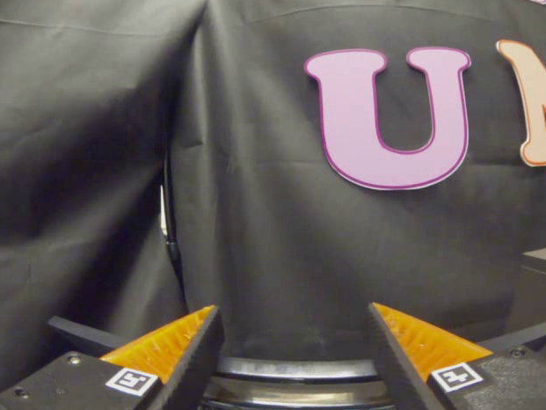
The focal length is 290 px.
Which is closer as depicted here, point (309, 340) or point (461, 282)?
point (461, 282)

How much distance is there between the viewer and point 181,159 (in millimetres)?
477

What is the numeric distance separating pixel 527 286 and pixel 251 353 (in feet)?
1.82

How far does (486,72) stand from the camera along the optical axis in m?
0.38

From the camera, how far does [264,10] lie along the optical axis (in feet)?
1.63

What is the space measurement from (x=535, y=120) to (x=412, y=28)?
0.32 m

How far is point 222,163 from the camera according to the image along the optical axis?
19.74 inches

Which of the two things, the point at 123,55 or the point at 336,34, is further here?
the point at 336,34

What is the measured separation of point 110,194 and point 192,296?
0.823ft

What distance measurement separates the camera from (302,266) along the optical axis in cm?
53.6

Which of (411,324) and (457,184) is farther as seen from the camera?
(457,184)

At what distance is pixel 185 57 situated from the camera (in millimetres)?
454

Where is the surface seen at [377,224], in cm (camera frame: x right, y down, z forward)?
(18.8, 4.2, 49.6)

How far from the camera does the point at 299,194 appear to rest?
52.9 cm

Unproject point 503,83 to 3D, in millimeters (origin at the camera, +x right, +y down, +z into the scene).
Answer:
(437, -267, 371)

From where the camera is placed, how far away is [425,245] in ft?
1.56

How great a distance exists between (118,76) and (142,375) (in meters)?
0.44
